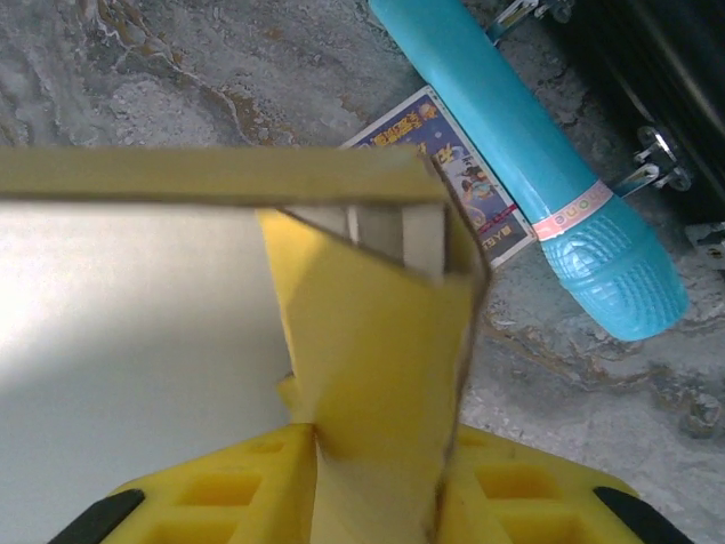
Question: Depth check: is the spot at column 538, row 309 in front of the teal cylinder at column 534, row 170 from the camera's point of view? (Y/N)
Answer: N

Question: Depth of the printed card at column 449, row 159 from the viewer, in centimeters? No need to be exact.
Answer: I'd say 21 centimeters.

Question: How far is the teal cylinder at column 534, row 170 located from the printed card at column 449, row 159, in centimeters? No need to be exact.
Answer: Approximately 4 centimeters.

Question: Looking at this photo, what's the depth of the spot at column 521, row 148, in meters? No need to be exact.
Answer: It's about 0.19 meters away.

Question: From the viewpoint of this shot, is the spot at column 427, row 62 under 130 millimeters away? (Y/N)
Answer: N

